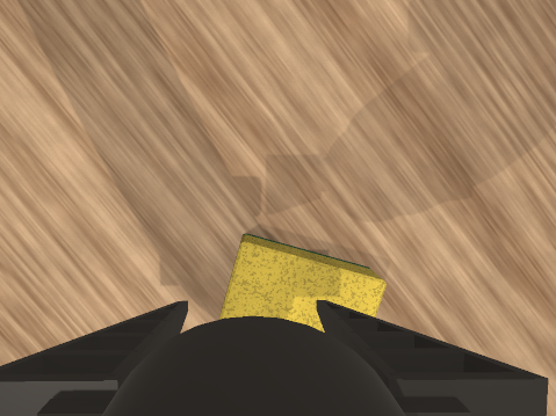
Prompt: For my depth test, please say which of the sponge at (296, 283) and the surface at (454, 264) is the farther object.
Response: The surface at (454, 264)

Prompt: Find the depth of the surface at (275, 147).
Response: 11.3 inches

Prompt: What distance is there between the sponge at (296, 283) and the surface at (275, 147)?
Response: 4.3 inches

Prompt: Say the depth of the surface at (490, 116).
Response: 11.6 inches

